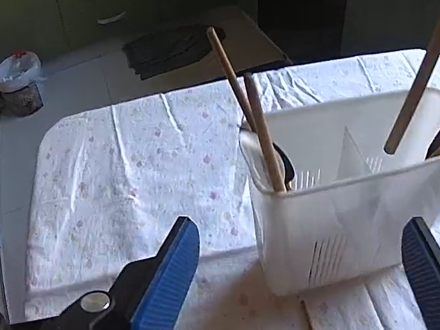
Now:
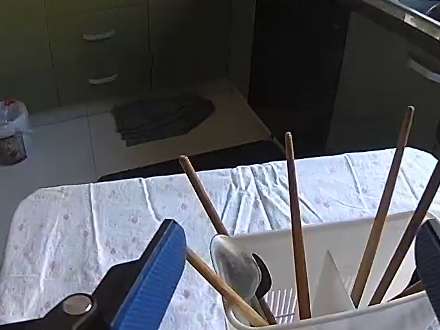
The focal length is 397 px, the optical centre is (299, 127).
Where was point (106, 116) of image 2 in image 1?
[118, 54]
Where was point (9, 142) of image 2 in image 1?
[24, 93]
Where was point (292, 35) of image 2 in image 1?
out of view
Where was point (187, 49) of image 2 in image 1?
out of view
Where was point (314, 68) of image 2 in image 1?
out of view
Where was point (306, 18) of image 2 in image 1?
out of view
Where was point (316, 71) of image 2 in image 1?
out of view
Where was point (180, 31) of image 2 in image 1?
out of view
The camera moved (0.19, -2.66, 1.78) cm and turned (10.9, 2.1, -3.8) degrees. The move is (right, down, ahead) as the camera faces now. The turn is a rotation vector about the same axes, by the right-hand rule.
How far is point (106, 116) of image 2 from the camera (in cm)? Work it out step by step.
In image 1: (118, 54)
Lens distortion: too large to triangulate
Depth by eye ≈ 176.7 cm
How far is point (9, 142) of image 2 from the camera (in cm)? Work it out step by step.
In image 1: (24, 93)
Lens distortion: too large to triangulate
Depth by eye ≈ 134.6 cm
